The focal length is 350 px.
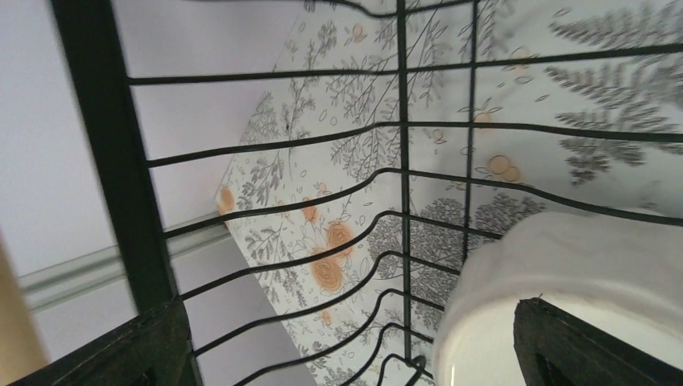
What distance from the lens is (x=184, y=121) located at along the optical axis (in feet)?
0.968

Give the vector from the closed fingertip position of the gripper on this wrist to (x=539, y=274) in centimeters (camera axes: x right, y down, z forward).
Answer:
(6.5, -0.6, 2.3)

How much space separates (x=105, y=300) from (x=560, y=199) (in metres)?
0.411

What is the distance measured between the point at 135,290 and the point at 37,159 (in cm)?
16.4

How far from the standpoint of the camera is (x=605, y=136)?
14.5 centimetres

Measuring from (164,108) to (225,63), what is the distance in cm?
6.0

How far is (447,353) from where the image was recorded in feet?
0.471

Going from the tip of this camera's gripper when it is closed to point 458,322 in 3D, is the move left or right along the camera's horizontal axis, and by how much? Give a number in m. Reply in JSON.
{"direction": "right", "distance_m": 0.044}

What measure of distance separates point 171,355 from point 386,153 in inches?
6.70

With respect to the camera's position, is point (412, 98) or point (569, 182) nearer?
point (569, 182)

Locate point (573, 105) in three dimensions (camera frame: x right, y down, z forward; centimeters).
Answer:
(10.0, -3.7, 15.0)

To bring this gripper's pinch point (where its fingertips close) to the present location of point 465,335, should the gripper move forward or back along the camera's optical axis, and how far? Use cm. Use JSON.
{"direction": "forward", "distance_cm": 4.1}

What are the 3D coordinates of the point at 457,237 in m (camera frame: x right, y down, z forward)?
(0.068, 0.027, 0.206)

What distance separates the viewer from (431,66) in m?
0.189

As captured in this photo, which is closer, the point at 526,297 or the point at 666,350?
the point at 666,350

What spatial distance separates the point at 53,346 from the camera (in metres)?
0.318

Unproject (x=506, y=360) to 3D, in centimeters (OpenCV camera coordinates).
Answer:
(6.0, 6.2, 12.8)

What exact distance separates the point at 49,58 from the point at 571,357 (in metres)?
0.250

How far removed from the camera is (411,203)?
0.222 m

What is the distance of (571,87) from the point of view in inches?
5.85

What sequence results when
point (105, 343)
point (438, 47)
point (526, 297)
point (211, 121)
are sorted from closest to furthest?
1. point (105, 343)
2. point (526, 297)
3. point (438, 47)
4. point (211, 121)

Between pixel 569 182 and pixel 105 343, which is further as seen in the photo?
pixel 569 182

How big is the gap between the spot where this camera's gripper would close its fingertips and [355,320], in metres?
0.213

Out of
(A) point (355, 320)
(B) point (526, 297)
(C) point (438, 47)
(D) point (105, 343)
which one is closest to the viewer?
(D) point (105, 343)

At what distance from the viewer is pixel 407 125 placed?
0.681 feet

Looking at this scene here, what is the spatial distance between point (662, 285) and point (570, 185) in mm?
67

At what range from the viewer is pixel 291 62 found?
264 millimetres
